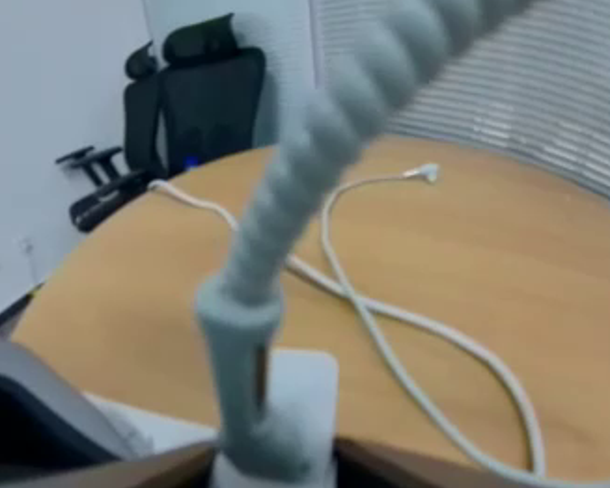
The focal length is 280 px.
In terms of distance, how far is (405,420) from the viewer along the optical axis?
131 millimetres

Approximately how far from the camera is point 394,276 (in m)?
0.24

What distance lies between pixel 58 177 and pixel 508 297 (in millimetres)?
2042

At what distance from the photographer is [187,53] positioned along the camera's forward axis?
1.00 metres

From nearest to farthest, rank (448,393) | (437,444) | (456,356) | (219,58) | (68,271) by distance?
(437,444), (448,393), (456,356), (68,271), (219,58)

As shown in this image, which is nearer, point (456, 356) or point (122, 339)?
point (456, 356)

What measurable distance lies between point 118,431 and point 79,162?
4.382 feet

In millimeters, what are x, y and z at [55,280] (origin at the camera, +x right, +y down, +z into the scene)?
(-307, 30, 271)

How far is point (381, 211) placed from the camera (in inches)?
13.97

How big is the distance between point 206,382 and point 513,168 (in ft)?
2.33

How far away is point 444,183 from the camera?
0.45m

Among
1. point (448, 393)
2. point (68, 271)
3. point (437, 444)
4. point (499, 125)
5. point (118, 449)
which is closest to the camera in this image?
point (118, 449)

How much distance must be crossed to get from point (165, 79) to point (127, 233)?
1.08 metres

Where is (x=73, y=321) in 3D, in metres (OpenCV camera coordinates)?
(-0.221, 0.064, 0.211)

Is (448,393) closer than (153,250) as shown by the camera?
Yes

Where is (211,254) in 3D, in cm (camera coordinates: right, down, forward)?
(-9.8, 0.9, 28.7)

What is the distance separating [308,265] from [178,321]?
0.412ft

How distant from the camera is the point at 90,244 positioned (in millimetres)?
337

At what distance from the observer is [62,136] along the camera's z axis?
1.31 meters

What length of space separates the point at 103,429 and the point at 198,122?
1194mm

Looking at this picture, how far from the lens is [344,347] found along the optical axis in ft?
0.58

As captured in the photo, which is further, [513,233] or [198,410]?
[513,233]

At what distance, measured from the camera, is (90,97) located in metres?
1.36
